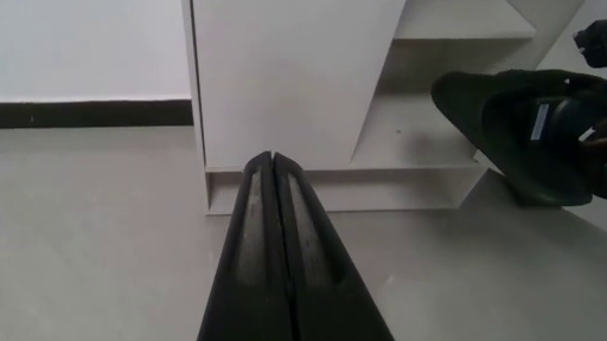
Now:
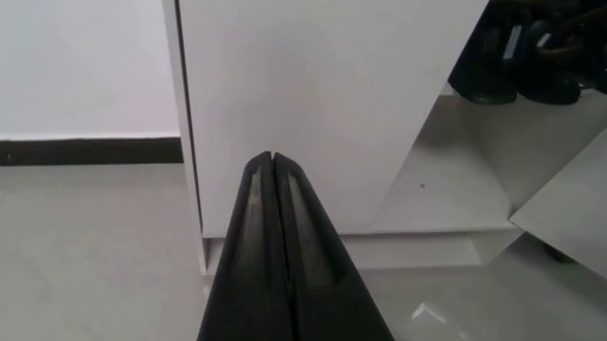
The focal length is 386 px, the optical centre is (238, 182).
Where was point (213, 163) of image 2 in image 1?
[217, 93]
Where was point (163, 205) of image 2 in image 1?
[170, 159]
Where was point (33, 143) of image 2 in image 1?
[55, 106]
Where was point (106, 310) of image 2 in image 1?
[122, 244]
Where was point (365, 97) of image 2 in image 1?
[337, 30]
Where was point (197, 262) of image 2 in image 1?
[201, 204]
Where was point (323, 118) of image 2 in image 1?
[304, 50]
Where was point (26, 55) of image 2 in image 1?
[53, 21]
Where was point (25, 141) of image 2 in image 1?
[47, 103]
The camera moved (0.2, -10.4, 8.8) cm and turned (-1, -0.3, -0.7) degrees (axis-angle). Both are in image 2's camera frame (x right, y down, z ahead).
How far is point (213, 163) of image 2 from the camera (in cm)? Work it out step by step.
Same point in image 1: (217, 93)
Lens distortion: small
With the camera's turn undone = (217, 93) rotated by (1, 0.3, 0.7) degrees = (220, 86)
Parallax in y = 86 − 163 = -77 px
Pixels from centre = 86 − 182 = -96 px
Depth = (focal length × move down − pixels from centre × move ahead) ÷ parallax = (386 × (-10.4) − (-96) × 8.8) ÷ (-77) = (-4014.4 − (-844.8)) ÷ (-77) = -3169.6 ÷ (-77) = 41.2 cm
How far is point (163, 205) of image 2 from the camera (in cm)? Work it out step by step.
Same point in image 1: (170, 159)
Lens distortion: small
With the camera's turn undone = (170, 159) rotated by (1, 0.3, 0.7) degrees = (172, 151)
Parallax in y = 151 − 205 = -54 px
Pixels from centre = 151 − 182 = -31 px
Depth = (focal length × move down − pixels from centre × move ahead) ÷ parallax = (386 × (-10.4) − (-31) × 8.8) ÷ (-54) = (-4014.4 − (-272.8)) ÷ (-54) = -3741.6 ÷ (-54) = 69.3 cm
